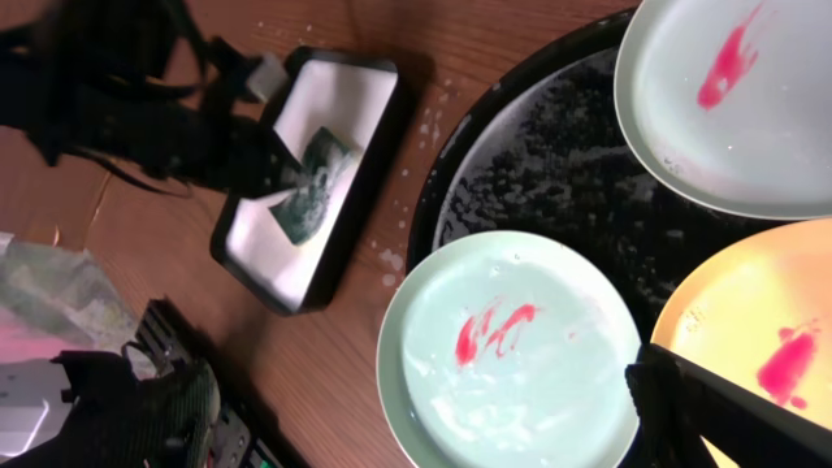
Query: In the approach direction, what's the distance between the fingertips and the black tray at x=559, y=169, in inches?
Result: around 9.5 in
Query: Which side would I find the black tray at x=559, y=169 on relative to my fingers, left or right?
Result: right
